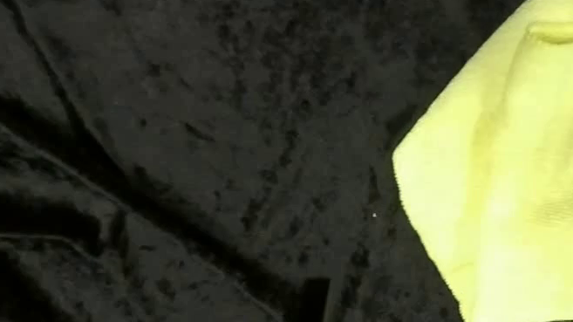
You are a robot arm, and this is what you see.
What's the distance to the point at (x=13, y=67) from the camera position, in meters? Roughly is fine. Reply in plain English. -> Measured from the camera, the point at (x=13, y=67) is 0.36 m away.
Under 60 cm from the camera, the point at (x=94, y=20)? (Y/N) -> Y
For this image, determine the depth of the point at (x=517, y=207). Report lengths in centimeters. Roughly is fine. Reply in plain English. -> The point at (x=517, y=207) lies at roughly 29 cm from the camera.
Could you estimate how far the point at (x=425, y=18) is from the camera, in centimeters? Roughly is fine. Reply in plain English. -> The point at (x=425, y=18) is at a depth of 30 cm.
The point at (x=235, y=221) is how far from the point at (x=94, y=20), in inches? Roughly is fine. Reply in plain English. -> The straight-line distance between the point at (x=94, y=20) and the point at (x=235, y=221) is 5 in.
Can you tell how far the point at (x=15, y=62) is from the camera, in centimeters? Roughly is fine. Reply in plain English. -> In camera coordinates, the point at (x=15, y=62) has a depth of 36 cm.
